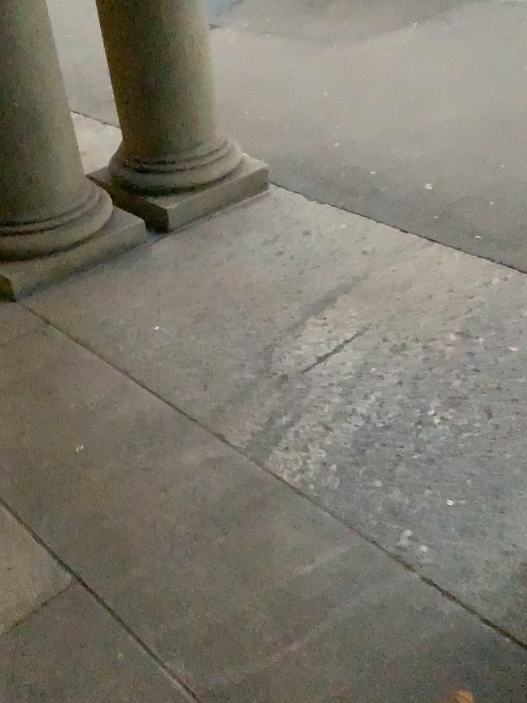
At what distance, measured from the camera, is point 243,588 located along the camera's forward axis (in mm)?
1740

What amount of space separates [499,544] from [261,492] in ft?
1.89

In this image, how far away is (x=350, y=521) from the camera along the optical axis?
1.87m

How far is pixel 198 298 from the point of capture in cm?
277

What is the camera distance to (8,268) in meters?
2.83

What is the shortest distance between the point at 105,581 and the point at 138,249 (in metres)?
1.60

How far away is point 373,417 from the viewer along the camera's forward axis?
218cm

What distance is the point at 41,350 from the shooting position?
8.43 ft

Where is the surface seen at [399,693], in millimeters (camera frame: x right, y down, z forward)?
(258, 645, 1517)

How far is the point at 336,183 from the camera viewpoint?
3510 mm

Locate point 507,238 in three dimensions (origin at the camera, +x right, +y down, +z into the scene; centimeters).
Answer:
(93, -43, 298)

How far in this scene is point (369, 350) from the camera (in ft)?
8.00

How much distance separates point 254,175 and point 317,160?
449 millimetres

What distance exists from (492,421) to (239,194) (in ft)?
5.59

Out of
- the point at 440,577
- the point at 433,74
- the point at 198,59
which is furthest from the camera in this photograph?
the point at 433,74

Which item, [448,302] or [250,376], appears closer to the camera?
[250,376]

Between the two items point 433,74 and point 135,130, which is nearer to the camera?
point 135,130

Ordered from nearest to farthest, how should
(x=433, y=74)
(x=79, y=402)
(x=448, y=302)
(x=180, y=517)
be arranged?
1. (x=180, y=517)
2. (x=79, y=402)
3. (x=448, y=302)
4. (x=433, y=74)

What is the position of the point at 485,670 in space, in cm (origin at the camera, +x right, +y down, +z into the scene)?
(43, 61, 154)

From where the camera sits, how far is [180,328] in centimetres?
262

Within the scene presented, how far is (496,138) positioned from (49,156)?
2185 millimetres

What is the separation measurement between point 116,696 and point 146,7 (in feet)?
7.67

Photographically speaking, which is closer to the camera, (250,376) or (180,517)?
(180,517)
